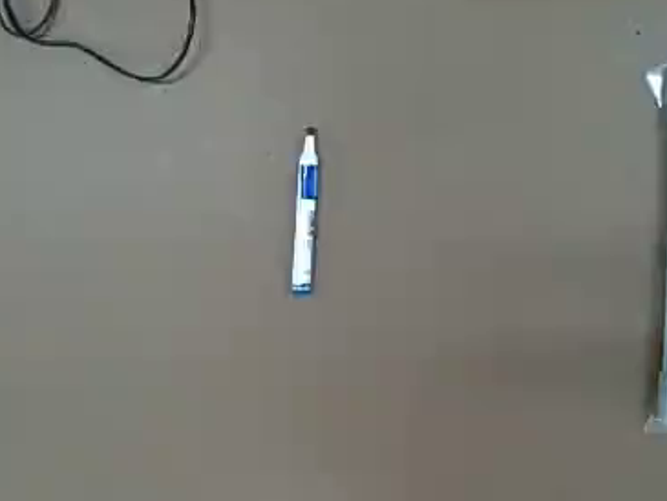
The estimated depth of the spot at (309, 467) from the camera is 0.617 m.
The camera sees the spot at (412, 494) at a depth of 0.613 m.
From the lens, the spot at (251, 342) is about 0.610 m away.
